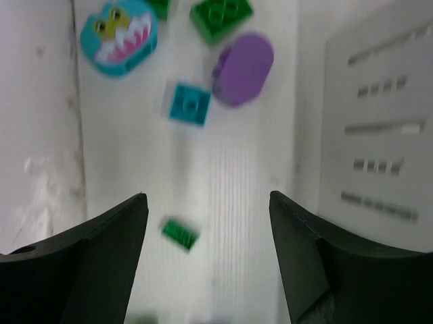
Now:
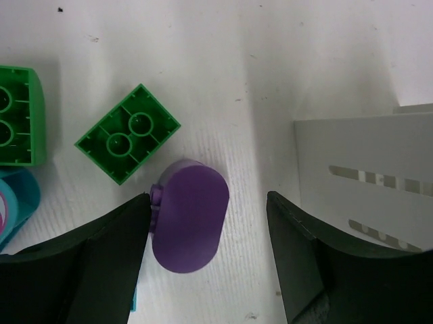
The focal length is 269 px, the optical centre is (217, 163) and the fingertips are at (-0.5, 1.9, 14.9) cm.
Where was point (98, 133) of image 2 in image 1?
[207, 3]
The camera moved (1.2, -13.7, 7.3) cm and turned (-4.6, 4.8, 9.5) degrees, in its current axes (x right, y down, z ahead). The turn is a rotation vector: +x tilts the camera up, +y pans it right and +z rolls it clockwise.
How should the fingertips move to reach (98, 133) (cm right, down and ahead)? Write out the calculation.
Same point in image 1: (207, 3)
Lens distortion: small
Corrected for the turn = (207, 3) rotated by (4.6, -4.8, -9.5) degrees = (153, -24)
Shift in y = -24 − 133 = -157 px
Pixels from centre = -24 − 163 = -187 px
Depth = (focal length × move down − pixels from centre × move ahead) ÷ shift = (269 × (-13.7) − (-187) × 7.3) ÷ (-157) = (-3685.3 − (-1365.1)) ÷ (-157) = -2320.2 ÷ (-157) = 14.8 cm
Right of the camera = (x − centre x) × depth ÷ focal length = (98 − 217) × 14.8 ÷ 269 = -6.5 cm
Down from the camera = (y − centre y) × depth ÷ focal length = (133 − 163) × 14.8 ÷ 269 = -1.7 cm
From the fingertips = (right, down, depth) − fingertips = (-6.5, -1.7, 14.8) − (-0.5, 1.9, 14.9) = (-6.0, -3.6, -0.1) cm
Between the fingers? no
